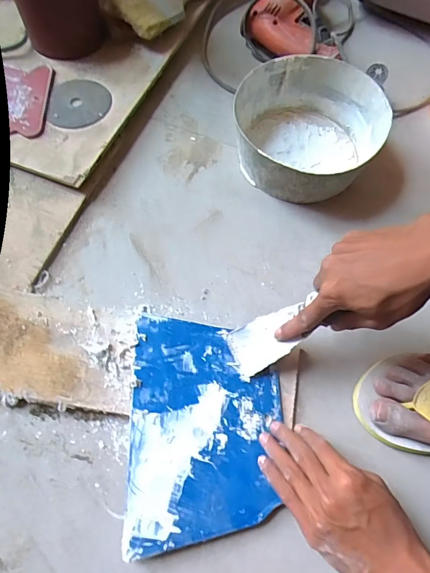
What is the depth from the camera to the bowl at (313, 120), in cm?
49.8
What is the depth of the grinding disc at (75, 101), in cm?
52.5
